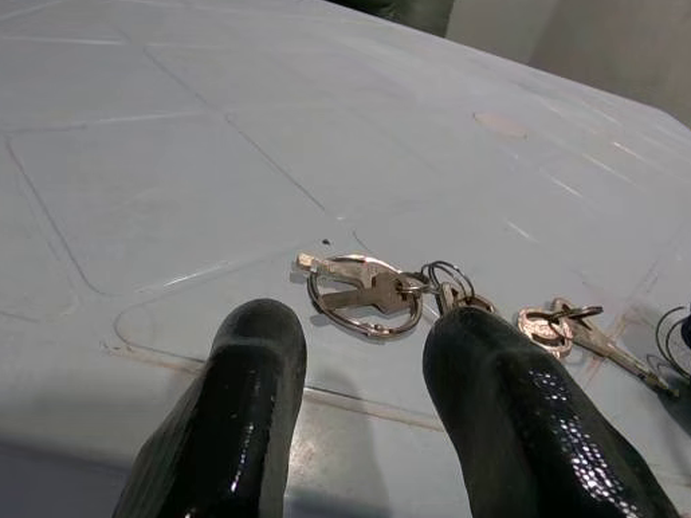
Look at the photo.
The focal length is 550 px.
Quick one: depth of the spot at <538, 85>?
The distance between the camera and the spot at <538, 85> comes out to 27.9 inches.
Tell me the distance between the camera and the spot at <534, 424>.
Measured from the camera, the spot at <534, 424> is 2.6 inches away.
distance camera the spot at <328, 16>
The camera sees the spot at <328, 16> at a depth of 26.9 inches.
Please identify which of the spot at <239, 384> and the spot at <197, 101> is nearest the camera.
Looking at the spot at <239, 384> and the spot at <197, 101>, the camera sits closer to the spot at <239, 384>.
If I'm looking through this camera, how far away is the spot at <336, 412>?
From where the picture was taken, the spot at <336, 412> is about 5.7 inches away.
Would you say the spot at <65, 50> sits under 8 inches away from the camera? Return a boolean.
false
